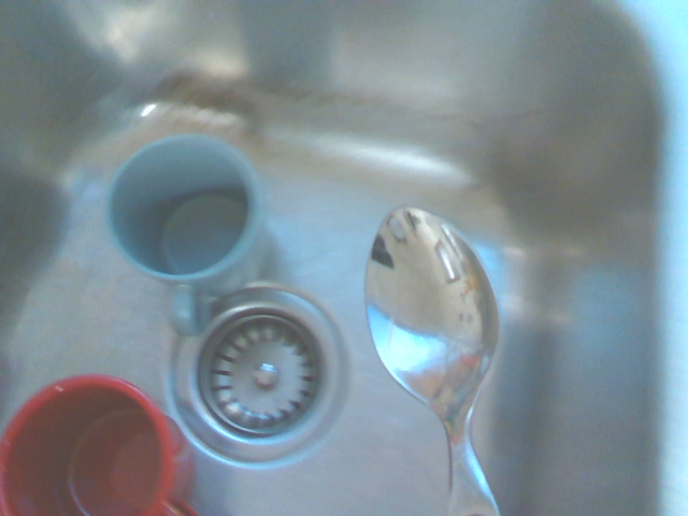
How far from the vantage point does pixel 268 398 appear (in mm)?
431

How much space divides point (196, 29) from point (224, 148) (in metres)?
0.113

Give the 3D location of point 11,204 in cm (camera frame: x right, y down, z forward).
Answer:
(-22.5, -3.2, 44.3)

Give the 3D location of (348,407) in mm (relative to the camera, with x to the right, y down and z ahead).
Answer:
(2, 100, 421)

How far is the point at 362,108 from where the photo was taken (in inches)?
18.53

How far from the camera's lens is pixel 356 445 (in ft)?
1.356

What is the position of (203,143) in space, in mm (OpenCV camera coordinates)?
(-86, -66, 396)

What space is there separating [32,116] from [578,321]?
37.1 cm

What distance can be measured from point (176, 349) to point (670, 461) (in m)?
0.300

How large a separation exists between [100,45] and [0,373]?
232mm

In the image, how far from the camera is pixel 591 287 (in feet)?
1.231

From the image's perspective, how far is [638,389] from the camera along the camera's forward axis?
0.291 meters

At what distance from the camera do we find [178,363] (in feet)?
1.424

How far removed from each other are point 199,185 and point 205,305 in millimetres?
85

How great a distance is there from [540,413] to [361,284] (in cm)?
14.0

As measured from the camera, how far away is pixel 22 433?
34.7 cm

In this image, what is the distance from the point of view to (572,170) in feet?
1.323

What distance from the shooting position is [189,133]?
1.596ft
